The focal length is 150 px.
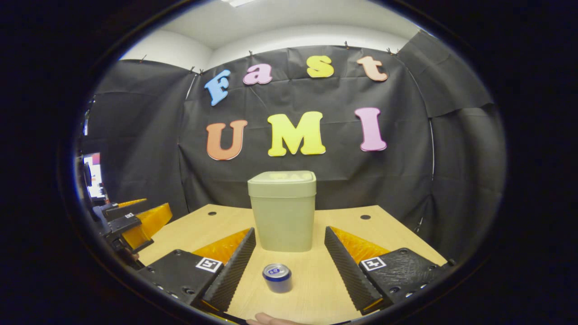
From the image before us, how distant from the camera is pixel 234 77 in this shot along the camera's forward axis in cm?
87.4

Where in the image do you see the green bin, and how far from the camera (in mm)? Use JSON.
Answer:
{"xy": [282, 211], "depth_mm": 387}

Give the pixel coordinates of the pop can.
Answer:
(277, 277)

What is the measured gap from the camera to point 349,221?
0.61 m

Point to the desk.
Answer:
(316, 289)

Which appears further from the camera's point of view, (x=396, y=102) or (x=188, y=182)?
(x=188, y=182)

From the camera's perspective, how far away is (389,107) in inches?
25.98

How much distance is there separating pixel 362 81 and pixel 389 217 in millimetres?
935

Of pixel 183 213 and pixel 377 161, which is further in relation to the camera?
pixel 183 213

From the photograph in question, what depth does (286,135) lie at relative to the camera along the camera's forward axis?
2.820 feet

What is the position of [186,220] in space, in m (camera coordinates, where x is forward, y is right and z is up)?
(0.572, -0.565, -0.330)

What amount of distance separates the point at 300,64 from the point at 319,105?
1.392 ft

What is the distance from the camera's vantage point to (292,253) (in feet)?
1.36

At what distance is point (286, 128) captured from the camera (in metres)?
0.86

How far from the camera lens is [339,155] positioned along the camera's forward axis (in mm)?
789

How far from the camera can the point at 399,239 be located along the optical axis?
36.3 centimetres

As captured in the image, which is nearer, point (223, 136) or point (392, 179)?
point (392, 179)

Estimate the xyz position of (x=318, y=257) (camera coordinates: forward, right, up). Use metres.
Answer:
(0.377, 0.090, -0.338)

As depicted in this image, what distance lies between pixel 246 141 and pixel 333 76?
0.77 meters

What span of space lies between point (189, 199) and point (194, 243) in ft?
2.06
